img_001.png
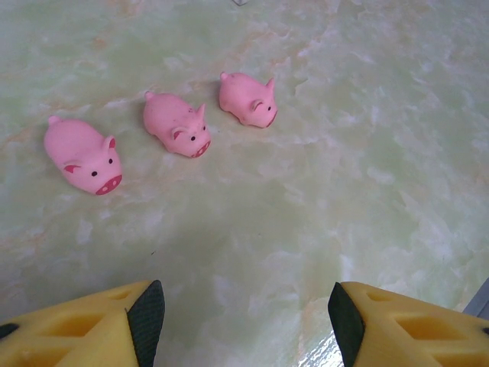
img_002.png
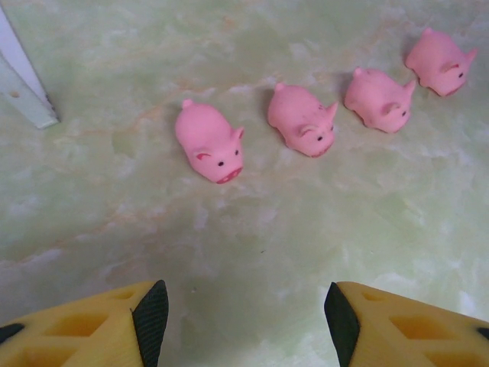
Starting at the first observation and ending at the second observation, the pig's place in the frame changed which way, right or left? right
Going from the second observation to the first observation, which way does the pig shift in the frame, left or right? left
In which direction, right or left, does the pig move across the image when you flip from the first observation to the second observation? right
